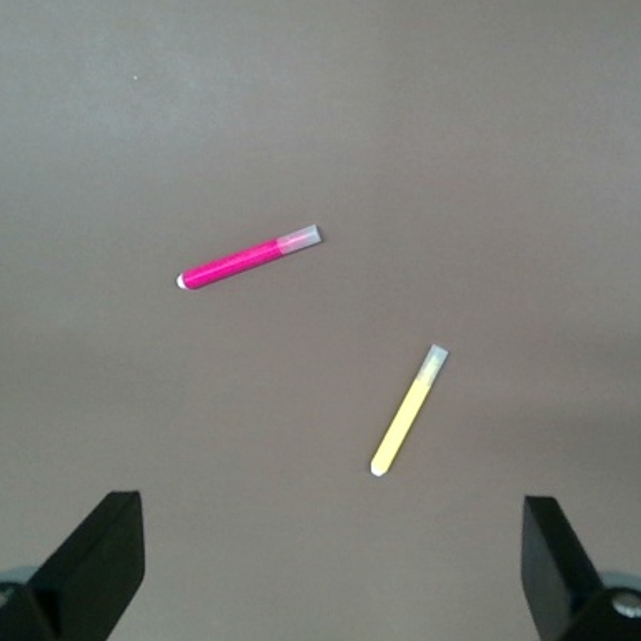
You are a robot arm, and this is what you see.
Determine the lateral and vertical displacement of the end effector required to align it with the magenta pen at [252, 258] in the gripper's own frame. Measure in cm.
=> Move 10.0 centimeters left and 2.7 centimeters up.
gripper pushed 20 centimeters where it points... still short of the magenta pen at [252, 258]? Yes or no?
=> yes
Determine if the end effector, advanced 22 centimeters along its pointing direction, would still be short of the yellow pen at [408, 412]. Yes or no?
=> yes
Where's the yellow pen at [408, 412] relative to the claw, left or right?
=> Right, no doubt.
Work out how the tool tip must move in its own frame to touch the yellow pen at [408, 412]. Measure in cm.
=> Move 3.9 centimeters right, 11.2 centimeters down and 40.9 centimeters forward.
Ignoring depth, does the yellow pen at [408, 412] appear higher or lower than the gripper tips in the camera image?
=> The yellow pen at [408, 412] is higher in the camera image.
